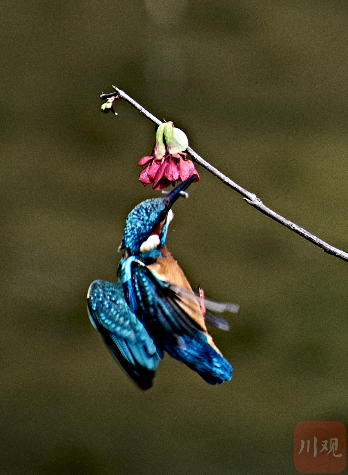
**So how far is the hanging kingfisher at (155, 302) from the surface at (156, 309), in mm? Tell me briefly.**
5 millimetres or so.

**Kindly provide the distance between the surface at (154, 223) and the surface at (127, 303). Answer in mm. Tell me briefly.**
It's about 58 millimetres.

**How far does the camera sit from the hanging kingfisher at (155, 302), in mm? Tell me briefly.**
I'd estimate 405 millimetres.

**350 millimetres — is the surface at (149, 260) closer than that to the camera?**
No

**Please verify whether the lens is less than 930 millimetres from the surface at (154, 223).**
Yes

